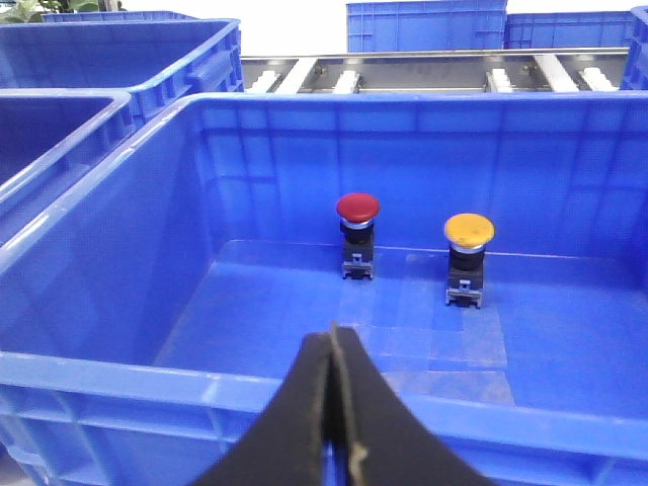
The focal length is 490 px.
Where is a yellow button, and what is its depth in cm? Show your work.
Pixel: (469, 230)
Edge pixels: (444, 230), (494, 230)
Size in the image = 494 - 444 = 50 px
Actual size: about 3.6 cm
Distance from the camera = focal length * actual size / size in the image = 490 * 3.6 / 50 = 35.3 cm
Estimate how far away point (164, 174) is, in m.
0.386
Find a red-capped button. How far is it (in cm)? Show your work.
Pixel: (358, 207)
Edge pixels: (336, 208), (379, 208)
Size in the image = 379 - 336 = 43 px
Actual size: about 3.6 cm
Distance from the camera = focal length * actual size / size in the image = 490 * 3.6 / 43 = 41.0 cm
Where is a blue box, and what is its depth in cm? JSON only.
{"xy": [165, 293], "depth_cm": 39.5}
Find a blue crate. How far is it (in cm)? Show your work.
Pixel: (439, 24)
Edge pixels: (347, 27), (504, 23)
Size in the image = sqrt((504 - 347)^2 + (27 - 23)^2) = 157 px
Actual size: about 31.3 cm
Distance from the camera = focal length * actual size / size in the image = 490 * 31.3 / 157 = 97.7 cm
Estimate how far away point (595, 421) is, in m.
0.161
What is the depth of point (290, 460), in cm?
6.7
